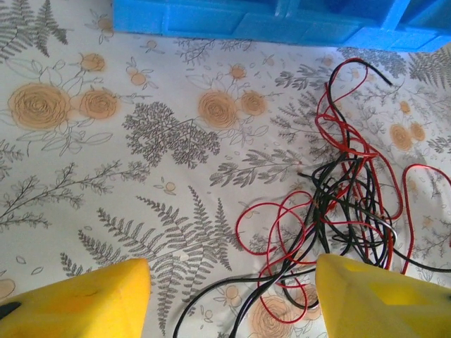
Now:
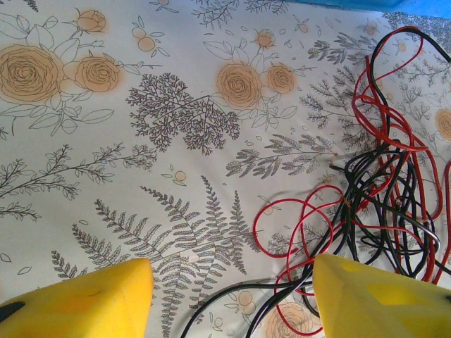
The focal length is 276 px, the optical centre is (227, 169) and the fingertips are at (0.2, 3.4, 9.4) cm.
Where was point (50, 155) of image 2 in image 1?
[59, 171]
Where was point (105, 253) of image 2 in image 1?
[107, 254]
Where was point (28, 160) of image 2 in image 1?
[41, 176]
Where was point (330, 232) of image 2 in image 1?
[303, 231]
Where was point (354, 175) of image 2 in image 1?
[320, 181]
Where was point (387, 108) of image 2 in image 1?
[346, 125]
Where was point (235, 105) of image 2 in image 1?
[215, 127]
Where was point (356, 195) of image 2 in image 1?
[324, 198]
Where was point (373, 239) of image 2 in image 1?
[343, 237]
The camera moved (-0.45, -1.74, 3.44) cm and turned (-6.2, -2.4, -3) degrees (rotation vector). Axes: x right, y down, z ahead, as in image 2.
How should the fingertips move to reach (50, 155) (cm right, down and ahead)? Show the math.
Match in image 1: (59, 171)
Lens distortion: small
Corrected for the turn = (59, 171) rotated by (6.2, 2.4, 3) degrees = (74, 133)
Shift in x = 74 − 50 = 24 px
Pixels from centre = 74 − 227 = -153 px
Depth = (focal length × move right − pixels from centre × move ahead) / shift = (276 × (-0.45) − (-153) × 3.44) / 24 = (-124.2 − (-526.32)) / 24 = 402.12 / 24 = 16.8 cm
Right of the camera ≈ -11.0 cm
Down from the camera ≈ -0.9 cm
From the fingertips = (right, down, depth) − fingertips = (-11.0, -0.9, 16.8) − (0.2, 3.4, 9.4) = (-11.2, -4.3, 7.4) cm
Would closing now pinch that exact spot? no
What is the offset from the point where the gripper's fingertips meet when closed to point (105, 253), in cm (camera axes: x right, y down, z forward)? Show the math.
Match in image 1: (107, 254)
Lens distortion: small
Corrected for the turn = (107, 254) rotated by (6.2, 2.4, 3) degrees = (120, 215)
Shift in y = 215 − 253 = -38 px
Pixels from centre = 215 − 169 = 46 px
Depth = (focal length × move down − pixels from centre × move ahead) / shift = (276 × (-1.74) − 46 × 3.44) / (-38) = (-480.24 − 158.24) / (-38) = -638.48 / (-38) = 16.8 cm
Right of the camera = (x − centre x) × depth / focal length = (105 − 227) × 16.8 / 276 = -7.4 cm
Down from the camera = (y − centre y) × depth / focal length = (253 − 169) × 16.8 / 276 = 5.1 cm
From the fingertips = (right, down, depth) − fingertips = (-7.4, 5.1, 16.8) − (0.2, 3.4, 9.4) = (-7.6, 1.7, 7.4) cm
Would closing now pinch that exact spot? no
